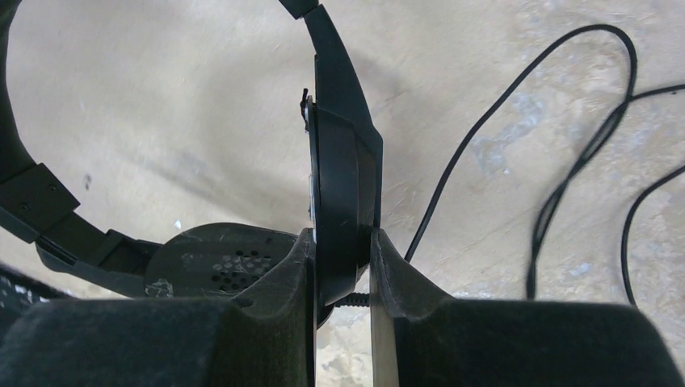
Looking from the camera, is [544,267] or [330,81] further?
[544,267]

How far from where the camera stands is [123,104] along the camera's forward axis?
242 millimetres

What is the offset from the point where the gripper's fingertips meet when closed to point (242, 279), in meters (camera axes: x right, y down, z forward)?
(-0.049, 0.023, 0.018)

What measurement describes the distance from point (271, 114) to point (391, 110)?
82 millimetres

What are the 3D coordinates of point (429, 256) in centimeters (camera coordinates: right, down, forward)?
(5.9, 4.2, 25.8)

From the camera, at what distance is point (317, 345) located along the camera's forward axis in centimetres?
27.8

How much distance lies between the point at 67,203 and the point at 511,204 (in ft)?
0.856

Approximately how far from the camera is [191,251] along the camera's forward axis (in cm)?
17.2

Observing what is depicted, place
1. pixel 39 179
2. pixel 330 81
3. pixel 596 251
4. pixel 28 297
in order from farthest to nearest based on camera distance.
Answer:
pixel 28 297, pixel 596 251, pixel 39 179, pixel 330 81

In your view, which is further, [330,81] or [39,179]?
[39,179]

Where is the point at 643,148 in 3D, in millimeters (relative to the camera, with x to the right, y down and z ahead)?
(199, -34, 235)

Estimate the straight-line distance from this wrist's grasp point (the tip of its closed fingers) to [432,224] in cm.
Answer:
12.0

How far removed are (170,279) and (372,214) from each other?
0.329 feet

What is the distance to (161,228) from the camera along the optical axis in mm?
262

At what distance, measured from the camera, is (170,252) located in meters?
0.170

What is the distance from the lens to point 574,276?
25.6 cm

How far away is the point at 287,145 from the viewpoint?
9.61 inches

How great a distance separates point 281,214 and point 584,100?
22.0 centimetres

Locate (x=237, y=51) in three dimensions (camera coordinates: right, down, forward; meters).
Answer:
(-0.074, -0.098, 0.231)

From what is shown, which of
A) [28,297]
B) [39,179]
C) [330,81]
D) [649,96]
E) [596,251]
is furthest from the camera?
[28,297]

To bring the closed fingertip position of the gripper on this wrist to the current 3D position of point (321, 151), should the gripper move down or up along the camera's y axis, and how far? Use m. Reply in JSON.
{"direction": "up", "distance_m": 0.031}

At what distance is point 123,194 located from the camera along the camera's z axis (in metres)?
0.257

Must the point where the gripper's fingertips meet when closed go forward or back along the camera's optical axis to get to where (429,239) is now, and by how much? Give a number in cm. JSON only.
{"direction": "forward", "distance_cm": 10.5}

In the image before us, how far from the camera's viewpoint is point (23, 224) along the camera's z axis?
147mm

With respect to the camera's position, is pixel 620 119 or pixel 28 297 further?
pixel 28 297

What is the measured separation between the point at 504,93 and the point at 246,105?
0.173 metres

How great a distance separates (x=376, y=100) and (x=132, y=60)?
0.167m
